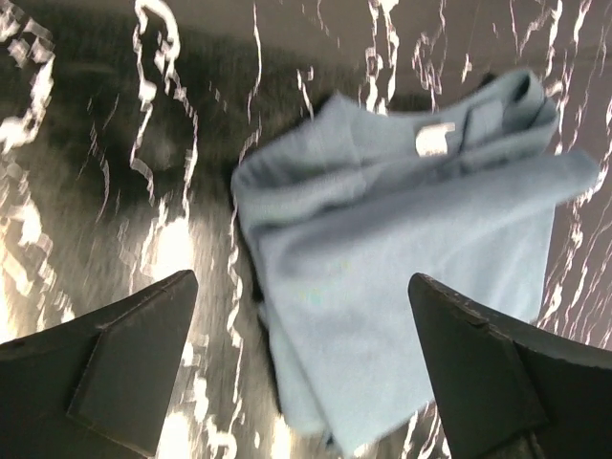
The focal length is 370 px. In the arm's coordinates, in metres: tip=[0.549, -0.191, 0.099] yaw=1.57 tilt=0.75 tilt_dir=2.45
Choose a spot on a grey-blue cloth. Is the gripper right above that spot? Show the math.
Grey-blue cloth: at (360, 201)
Going straight down, the gripper lands at: (233, 228)
Offset right in the picture ≈ 0.079 m
Offset up in the picture ≈ 0.010 m
Picture right, in the arm's axes = (cos(yaw), sin(yaw)) = (cos(1.57), sin(1.57)) = (0.001, 1.000)
Picture up, in the arm's axes = (-sin(yaw), cos(yaw)) = (-1.000, 0.001)
Move = offset right × picture right + offset up × picture up = 0.079 × (0.001, 1.000) + 0.010 × (-1.000, 0.001) = (-0.010, 0.079) m
Goal = tip + move = (0.549, -0.191) + (-0.010, 0.079) = (0.539, -0.112) m
Distance to move = √((-0.010)² + 0.079²) = 0.080 m
Lined up (within 0.02 m)? 0.080 ≥ 0.02, so no
